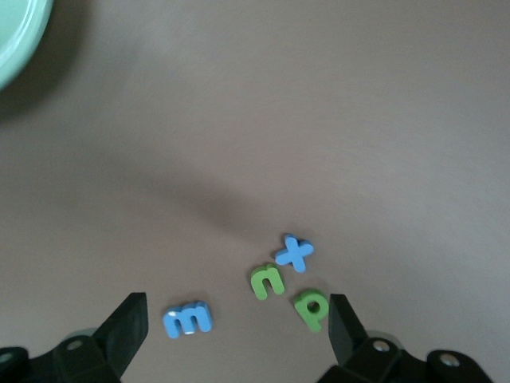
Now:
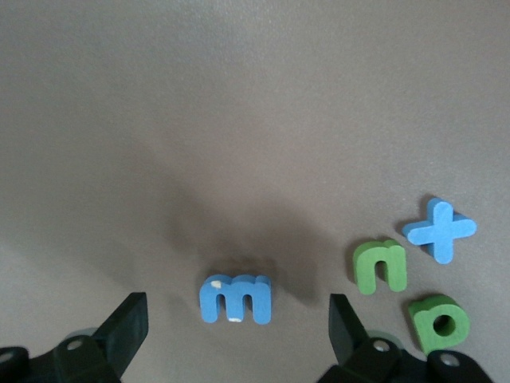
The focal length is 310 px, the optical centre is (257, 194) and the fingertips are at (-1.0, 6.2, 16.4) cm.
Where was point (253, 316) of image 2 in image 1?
[200, 328]
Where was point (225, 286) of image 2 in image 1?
[178, 313]
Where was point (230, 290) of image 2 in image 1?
[181, 315]
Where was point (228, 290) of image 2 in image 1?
[180, 315]
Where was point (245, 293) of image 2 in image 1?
[191, 315]
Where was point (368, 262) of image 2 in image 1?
[258, 281]
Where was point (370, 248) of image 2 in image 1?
[256, 272]
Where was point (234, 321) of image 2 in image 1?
[189, 334]
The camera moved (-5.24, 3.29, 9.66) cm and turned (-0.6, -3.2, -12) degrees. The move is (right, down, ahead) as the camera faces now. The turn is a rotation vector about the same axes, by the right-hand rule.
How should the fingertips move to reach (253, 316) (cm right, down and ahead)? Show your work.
In image 1: (200, 328)
Lens distortion: small
Without the rotation = (200, 328) rotated by (0.6, 3.2, 12) degrees = (192, 310)
Disparity in x = 192 − 253 = -61 px
Pixels from centre = 192 − 257 = -65 px
Depth = (focal length × move right − pixels from centre × move ahead) / disparity = (310 × (-5.24) − (-65) × 9.66) / (-61) = (-1624.4 − (-627.9)) / (-61) = -996.5 / (-61) = 16.3 cm
Right of the camera = (x − centre x) × depth / focal length = (253 − 257) × 16.3 / 310 = -0.2 cm
Down from the camera = (y − centre y) × depth / focal length = (316 − 194) × 16.3 / 310 = 6.4 cm
Offset = (right, down, depth) − fingertips = (-0.2, 6.4, 16.3) − (-1.0, 6.2, 16.4) = (0.8, 0.2, -0.1) cm
Between the fingers? yes
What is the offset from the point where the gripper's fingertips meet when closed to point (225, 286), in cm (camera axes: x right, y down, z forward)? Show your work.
In image 1: (178, 313)
Lens distortion: small
Without the rotation = (178, 313) rotated by (0.6, 3.2, 12) degrees = (174, 291)
Disparity in x = 174 − 225 = -51 px
Pixels from centre = 174 − 257 = -83 px
Depth = (focal length × move right − pixels from centre × move ahead) / disparity = (310 × (-5.24) − (-83) × 9.66) / (-51) = (-1624.4 − (-801.78)) / (-51) = -822.62 / (-51) = 16.1 cm
Right of the camera = (x − centre x) × depth / focal length = (225 − 257) × 16.1 / 310 = -1.7 cm
Down from the camera = (y − centre y) × depth / focal length = (286 − 194) × 16.1 / 310 = 4.8 cm
Offset = (right, down, depth) − fingertips = (-1.7, 4.8, 16.1) − (-1.0, 6.2, 16.4) = (-0.7, -1.4, -0.3) cm
Between the fingers? maybe
